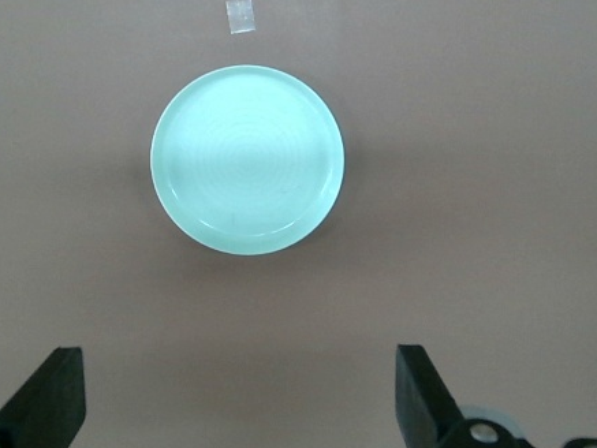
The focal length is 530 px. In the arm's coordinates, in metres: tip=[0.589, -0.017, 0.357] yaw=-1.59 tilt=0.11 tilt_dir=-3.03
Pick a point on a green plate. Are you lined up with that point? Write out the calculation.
Green plate: at (247, 160)
Going straight down, the gripper lands at: (257, 148)
Offset right in the image ≈ -0.010 m
Offset up in the image ≈ -0.011 m
Image right, in the arm's axes = (cos(yaw), sin(yaw)) = (cos(-1.59), sin(-1.59)) = (-0.019, -1.000)
Image up, in the arm's axes = (-sin(yaw), cos(yaw)) = (1.000, -0.019)
Move = offset right * image right + offset up * image up = -0.010 * (-0.019, -1.000) + (-0.011) * (1.000, -0.019) = (-0.011, 0.010) m
Goal = tip + move = (0.589, -0.017) + (-0.011, 0.010) = (0.578, -0.007) m
Length of the move = sqrt((-0.011)^2 + 0.010^2) = 0.015 m
Lined up (within 0.02 m)? 0.015 < 0.02, so yes
